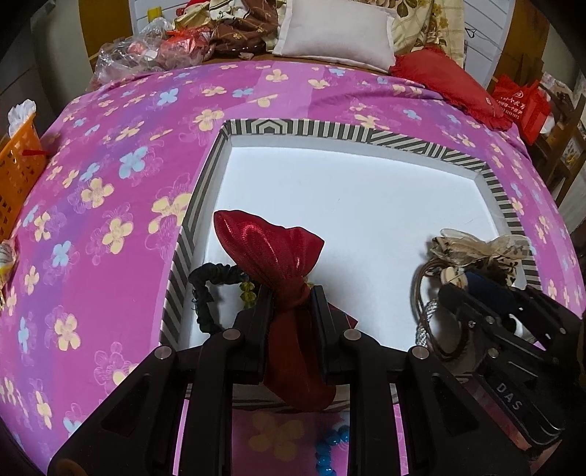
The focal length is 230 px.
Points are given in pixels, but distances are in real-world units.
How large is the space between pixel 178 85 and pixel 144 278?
0.406 meters

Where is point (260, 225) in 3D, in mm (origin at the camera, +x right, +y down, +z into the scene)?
(-15, -8, 118)

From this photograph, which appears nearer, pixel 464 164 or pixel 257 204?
pixel 257 204

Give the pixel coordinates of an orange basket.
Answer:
(16, 161)

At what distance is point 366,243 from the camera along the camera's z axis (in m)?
0.173

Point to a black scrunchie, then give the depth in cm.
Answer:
(201,282), 12.7 cm

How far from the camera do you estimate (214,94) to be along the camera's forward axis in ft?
1.004

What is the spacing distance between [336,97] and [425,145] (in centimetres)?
15.3

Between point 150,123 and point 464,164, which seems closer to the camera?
point 464,164

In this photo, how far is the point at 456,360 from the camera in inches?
4.88

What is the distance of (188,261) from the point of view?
0.136 m

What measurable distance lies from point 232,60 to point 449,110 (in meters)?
0.626

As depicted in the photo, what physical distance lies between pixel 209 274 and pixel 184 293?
2.1 cm

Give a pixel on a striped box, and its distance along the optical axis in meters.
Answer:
(331, 131), 0.204 meters

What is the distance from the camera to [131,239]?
16.6 cm

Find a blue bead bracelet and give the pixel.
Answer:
[327,452]

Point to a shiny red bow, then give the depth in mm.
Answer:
(269, 243), 115 mm

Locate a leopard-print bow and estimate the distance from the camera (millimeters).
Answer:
(483, 249), 138 millimeters

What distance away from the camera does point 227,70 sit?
37.3cm

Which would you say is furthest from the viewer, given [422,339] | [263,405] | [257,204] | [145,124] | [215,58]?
[215,58]

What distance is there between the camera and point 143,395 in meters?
0.049

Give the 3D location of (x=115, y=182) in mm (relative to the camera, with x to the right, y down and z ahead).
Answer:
(-199, -66, 195)

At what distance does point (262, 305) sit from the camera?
100 mm
